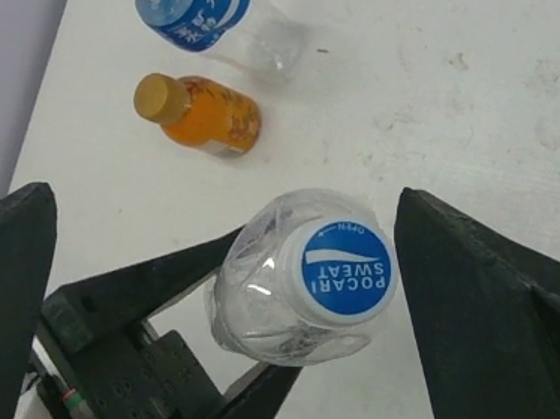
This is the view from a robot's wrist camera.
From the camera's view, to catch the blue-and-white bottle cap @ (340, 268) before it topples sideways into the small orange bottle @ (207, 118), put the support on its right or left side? Left.
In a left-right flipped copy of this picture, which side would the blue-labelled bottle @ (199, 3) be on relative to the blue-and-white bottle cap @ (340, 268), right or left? Right.
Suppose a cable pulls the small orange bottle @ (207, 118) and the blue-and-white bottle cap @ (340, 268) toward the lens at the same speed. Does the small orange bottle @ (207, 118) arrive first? No.
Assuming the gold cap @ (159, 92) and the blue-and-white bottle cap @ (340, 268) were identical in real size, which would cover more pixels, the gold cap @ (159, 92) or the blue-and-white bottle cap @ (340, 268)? The blue-and-white bottle cap.
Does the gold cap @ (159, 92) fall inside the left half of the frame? Yes.
